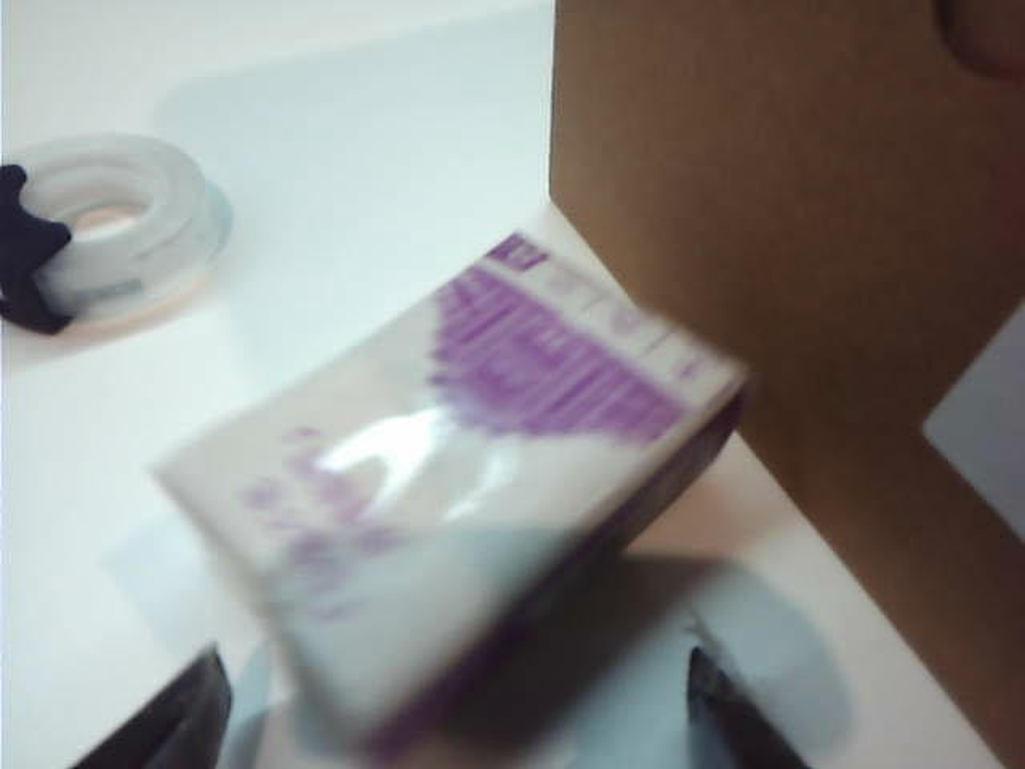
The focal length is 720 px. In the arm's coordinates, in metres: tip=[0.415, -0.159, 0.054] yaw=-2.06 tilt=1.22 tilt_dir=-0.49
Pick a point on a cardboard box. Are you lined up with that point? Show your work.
Cardboard box: at (767, 241)
Spot straight below the gripper: (455, 677)
Gap right in the image: about 0.047 m
Gap up in the image: about 0.061 m
Image right, in the arm's axes = (cos(yaw), sin(yaw)) = (cos(-2.06), sin(-2.06)) = (-0.470, -0.883)
Image up, in the arm's axes = (-sin(yaw), cos(yaw)) = (0.883, -0.470)
Move = gap right * image right + gap up * image up = 0.047 * (-0.470, -0.883) + 0.061 * (0.883, -0.470) = (0.032, -0.070) m
New position = tip + move = (0.415, -0.159) + (0.032, -0.070) = (0.447, -0.229) m
Length of the move = sqrt(0.032^2 + (-0.070)^2) = 0.077 m
Lined up (within 0.02 m)? 0.077 >= 0.02, so no
